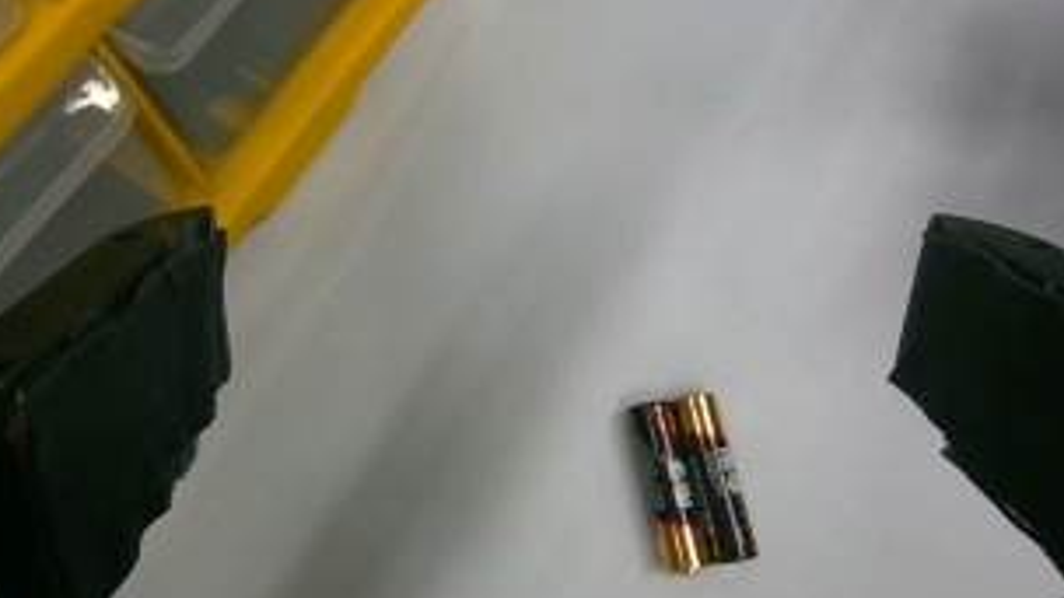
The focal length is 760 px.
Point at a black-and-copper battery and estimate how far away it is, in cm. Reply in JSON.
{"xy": [649, 417], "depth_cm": 23.0}
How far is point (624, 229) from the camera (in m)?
0.268
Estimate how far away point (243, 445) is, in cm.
23.6
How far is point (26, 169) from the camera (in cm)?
16.0
